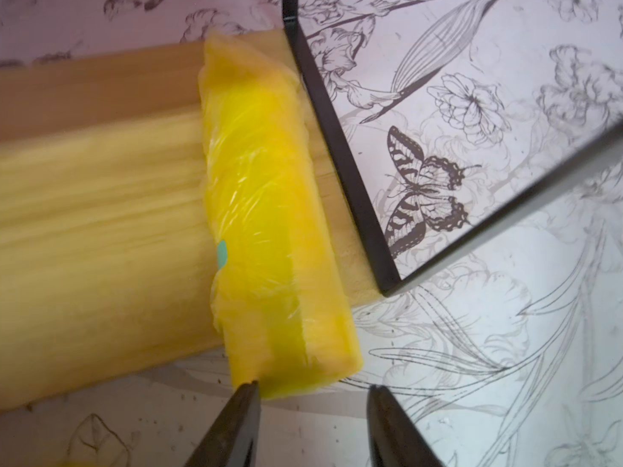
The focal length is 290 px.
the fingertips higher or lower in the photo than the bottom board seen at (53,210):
lower
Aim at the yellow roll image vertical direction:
up
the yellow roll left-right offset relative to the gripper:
left 1.8 centimetres
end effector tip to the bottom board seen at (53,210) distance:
16.4 centimetres
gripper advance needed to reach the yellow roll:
3.6 centimetres
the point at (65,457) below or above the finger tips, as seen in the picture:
below
